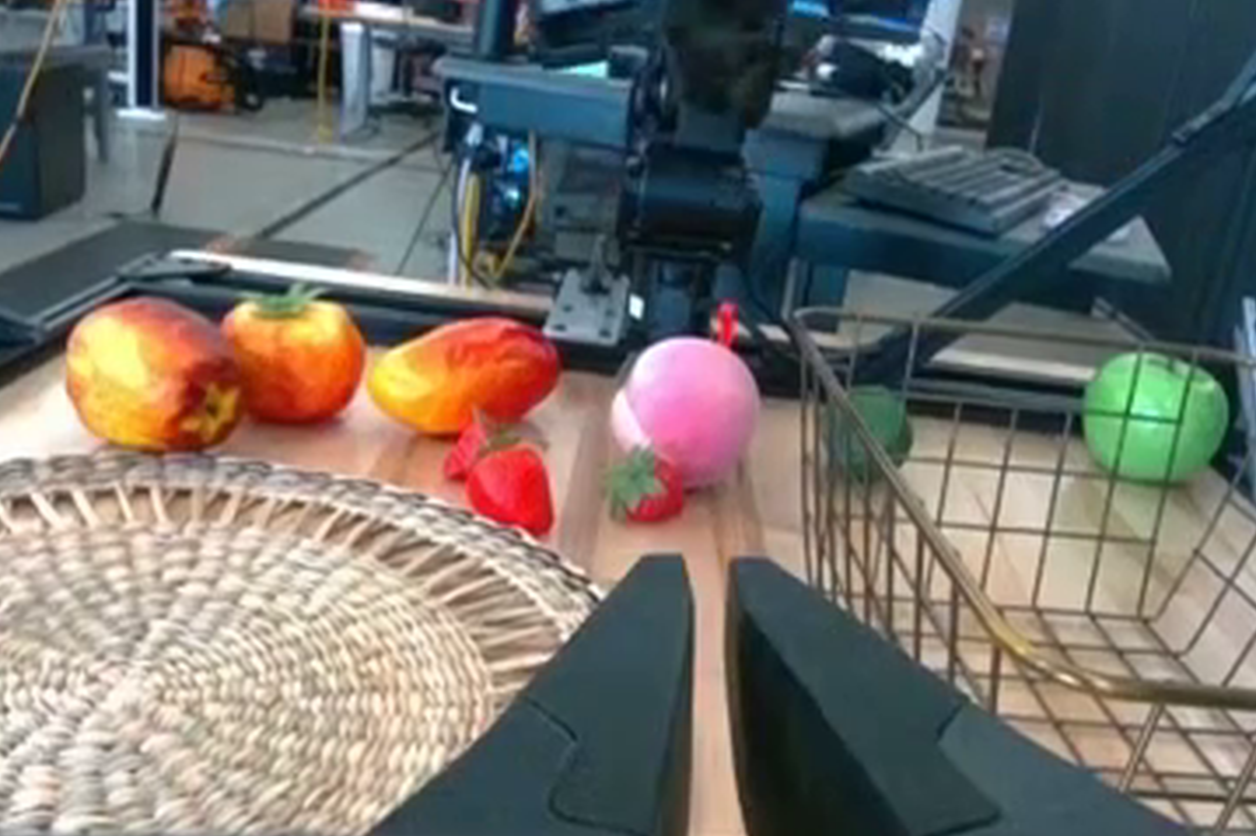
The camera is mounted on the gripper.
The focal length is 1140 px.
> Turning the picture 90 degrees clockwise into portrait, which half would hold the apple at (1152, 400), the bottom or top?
bottom
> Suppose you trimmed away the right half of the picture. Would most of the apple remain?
no
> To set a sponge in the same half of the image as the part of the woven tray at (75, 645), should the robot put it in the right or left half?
left
